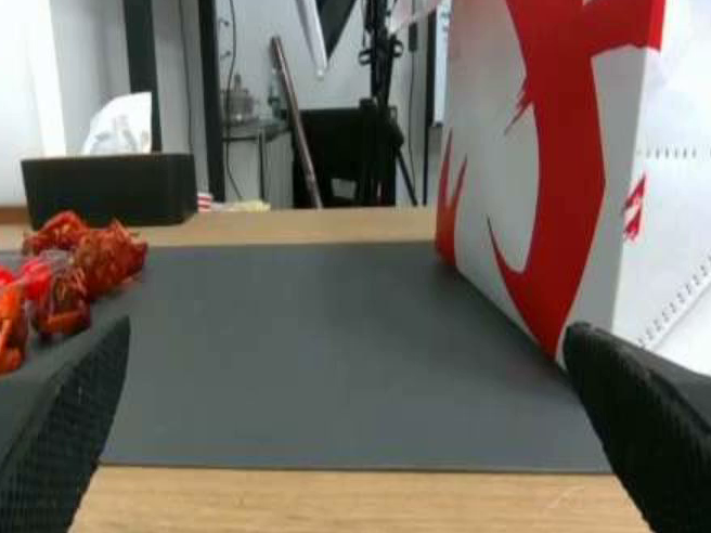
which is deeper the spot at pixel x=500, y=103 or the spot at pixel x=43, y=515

The spot at pixel x=500, y=103

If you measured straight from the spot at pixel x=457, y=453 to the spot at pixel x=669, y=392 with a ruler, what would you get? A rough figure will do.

158 mm

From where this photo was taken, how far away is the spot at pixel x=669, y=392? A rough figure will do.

91 mm

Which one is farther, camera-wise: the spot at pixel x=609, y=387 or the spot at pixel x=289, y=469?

The spot at pixel x=289, y=469

